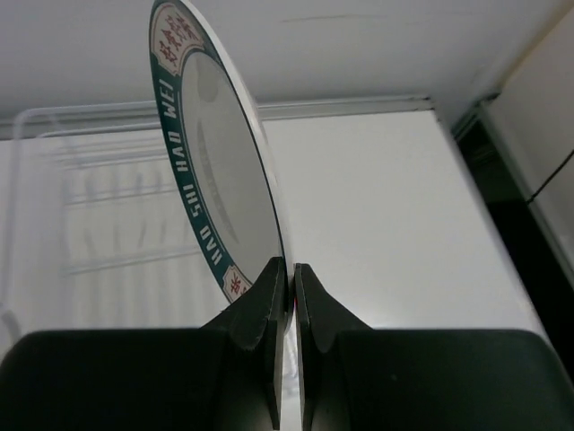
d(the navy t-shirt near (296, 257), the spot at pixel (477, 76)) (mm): navy t-shirt not found
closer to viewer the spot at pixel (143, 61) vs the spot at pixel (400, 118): spot at pixel (143, 61)
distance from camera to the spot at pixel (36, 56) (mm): 502
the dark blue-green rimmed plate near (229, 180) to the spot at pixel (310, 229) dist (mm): 374
